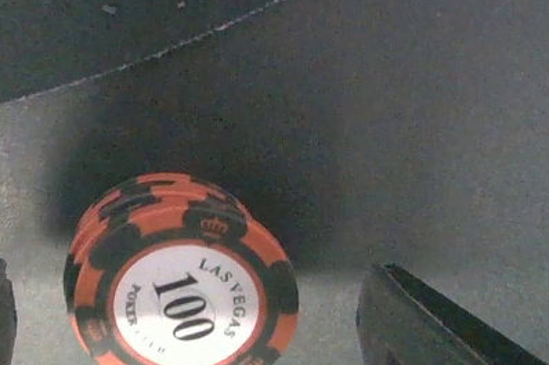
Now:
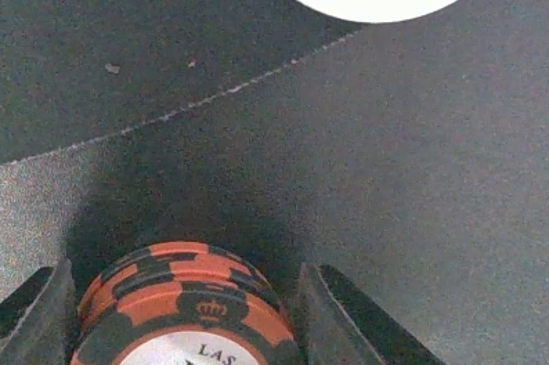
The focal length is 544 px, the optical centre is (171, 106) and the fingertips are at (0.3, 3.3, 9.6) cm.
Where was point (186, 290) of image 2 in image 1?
[192, 207]
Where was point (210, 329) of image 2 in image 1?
[211, 245]
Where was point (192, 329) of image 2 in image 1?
[195, 244]
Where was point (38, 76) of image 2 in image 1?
[42, 18]
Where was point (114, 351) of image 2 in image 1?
[123, 259]
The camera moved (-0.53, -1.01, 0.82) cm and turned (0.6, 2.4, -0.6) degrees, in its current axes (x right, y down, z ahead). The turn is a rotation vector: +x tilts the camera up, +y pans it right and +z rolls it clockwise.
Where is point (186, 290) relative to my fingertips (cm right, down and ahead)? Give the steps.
In image 1: (192, 207)
Lens distortion: small
With the camera's turn undone = (192, 207) rotated by (-0.6, -2.4, 0.6) degrees = (168, 213)
Parallax in y = 213 - 290 = -77 px
Pixels from centre = 213 - 106 = 107 px
Depth = (focal length * move down - pixels from centre * move ahead) / parallax = (544 * (-1.01) - 107 * 0.82) / (-77) = (-549.44 - 87.74) / (-77) = -637.18 / (-77) = 8.3 cm
Right of the camera = (x - centre x) * depth / focal length = (186 - 171) * 8.3 / 544 = 0.2 cm
Down from the camera = (y - centre y) * depth / focal length = (290 - 106) * 8.3 / 544 = 2.8 cm
Offset = (right, down, depth) - fingertips = (0.2, 2.8, 8.3) - (0.3, 3.3, 9.6) = (-0.1, -0.5, -1.3) cm
Between the fingers? maybe
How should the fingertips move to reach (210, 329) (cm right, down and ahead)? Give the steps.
In image 1: (211, 245)
Lens distortion: small
With the camera's turn undone = (211, 245) rotated by (-0.6, -2.4, 0.6) degrees = (187, 251)
Parallax in y = 251 - 329 = -78 px
Pixels from centre = 251 - 106 = 145 px
Depth = (focal length * move down - pixels from centre * move ahead) / parallax = (544 * (-1.01) - 145 * 0.82) / (-78) = (-549.44 - 118.9) / (-78) = -668.34 / (-78) = 8.6 cm
Right of the camera = (x - centre x) * depth / focal length = (210 - 171) * 8.6 / 544 = 0.6 cm
Down from the camera = (y - centre y) * depth / focal length = (329 - 106) * 8.6 / 544 = 3.5 cm
Offset = (right, down, depth) - fingertips = (0.6, 3.5, 8.6) - (0.3, 3.3, 9.6) = (0.3, 0.2, -1.0) cm
Between the fingers? yes
